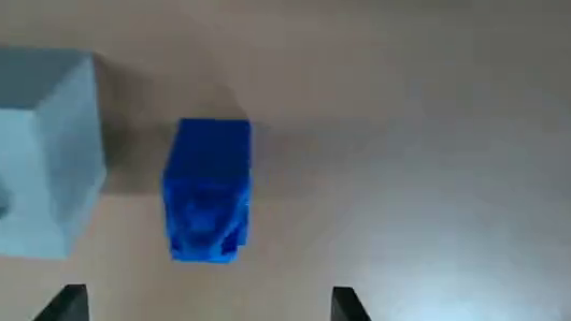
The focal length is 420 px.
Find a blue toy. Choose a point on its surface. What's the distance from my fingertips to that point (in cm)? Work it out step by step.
Where the fingertips would meet: at (212, 292), depth ≈ 15.6 cm
Blue toy: at (207, 178), depth ≈ 21.0 cm
Forward = object depth − fingertip depth = 21.0 − 15.6 = 5.4 cm
Right of the fingertips ≈ -0.5 cm
Down from the fingertips ≈ -4.0 cm
Straight-line distance = √(forward² + right² + down²) = √(5.4² + (-0.5)² + (-4.0)²) = 6.7 cm
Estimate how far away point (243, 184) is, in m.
0.210
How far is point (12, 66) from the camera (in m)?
0.224
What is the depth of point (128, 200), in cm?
30.5
